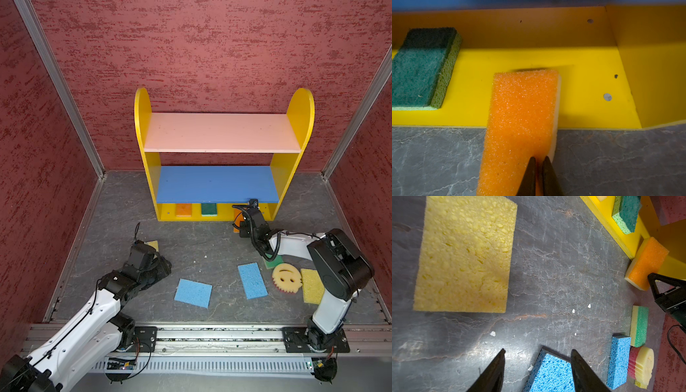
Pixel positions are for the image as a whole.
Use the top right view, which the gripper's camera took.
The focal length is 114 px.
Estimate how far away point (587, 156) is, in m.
0.129
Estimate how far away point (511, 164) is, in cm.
10.0
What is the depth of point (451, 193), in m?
0.120
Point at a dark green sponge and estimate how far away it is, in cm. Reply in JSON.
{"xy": [416, 70], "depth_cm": 14.0}
